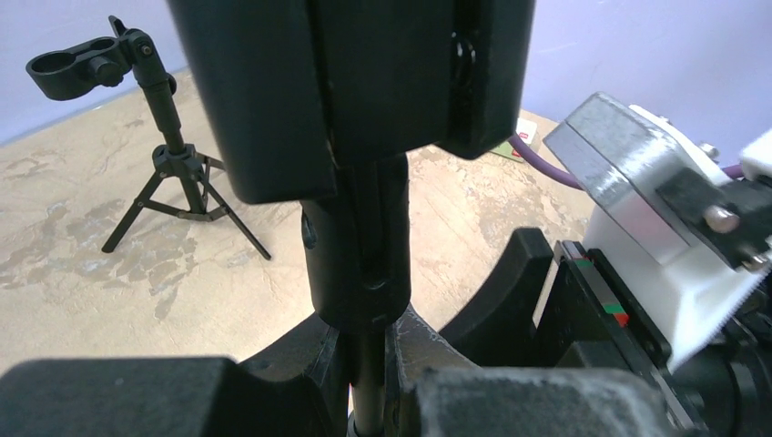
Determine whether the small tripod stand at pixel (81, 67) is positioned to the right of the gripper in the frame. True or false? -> False.
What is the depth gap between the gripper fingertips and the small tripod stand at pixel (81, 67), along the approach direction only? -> Close to 16 cm.
